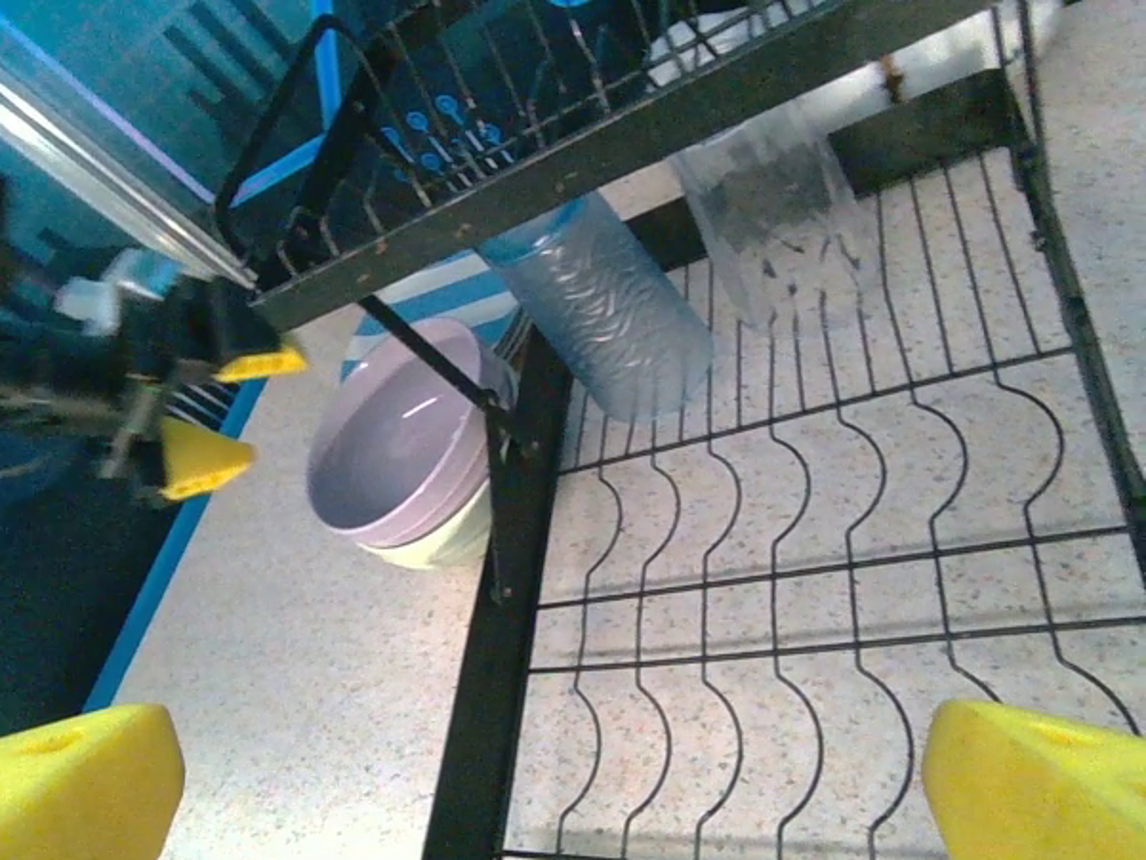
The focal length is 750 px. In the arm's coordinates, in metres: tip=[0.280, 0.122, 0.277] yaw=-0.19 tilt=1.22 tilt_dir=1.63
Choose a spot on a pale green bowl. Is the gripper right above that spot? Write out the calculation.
Pale green bowl: at (439, 548)
Where the gripper would land: below the image
Error right in the image ~ -0.212 m
Error up in the image ~ 0.215 m
Image right, in the arm's axes = (cos(yaw), sin(yaw)) = (cos(-0.19), sin(-0.19)) = (0.982, -0.189)
Image up, in the arm's axes = (-sin(yaw), cos(yaw)) = (0.189, 0.982)
Move = error right * image right + error up * image up = -0.212 * (0.982, -0.189) + 0.215 * (0.189, 0.982) = (-0.168, 0.251) m
Goal = tip + move = (0.280, 0.122) + (-0.168, 0.251) = (0.112, 0.373) m
Distance to move = sqrt((-0.168)**2 + 0.251**2) = 0.302 m
Lined up (within 0.02 m)? 0.302 >= 0.02, so no
